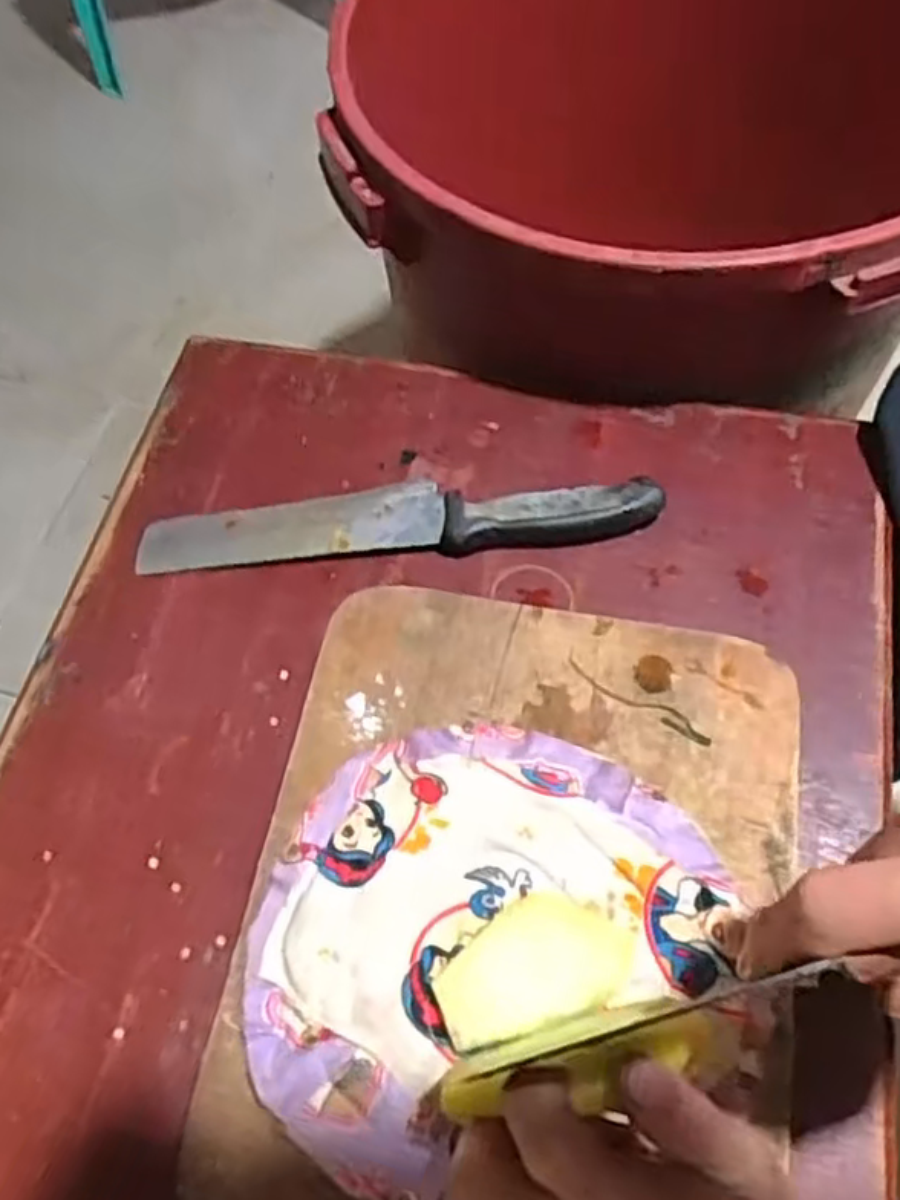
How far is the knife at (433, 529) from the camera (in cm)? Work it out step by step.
Opposite edges: (142, 536), (665, 506)
Actual span across the line of sight: about 29.9 cm
Span in pixels = sqrt((665 - 142)^2 + (536 - 506)^2) = 524 px
Focal length: about 920 px
Distance = focal length * actual span / span in pixels = 920 * 29.9 / 524 = 52.5 cm
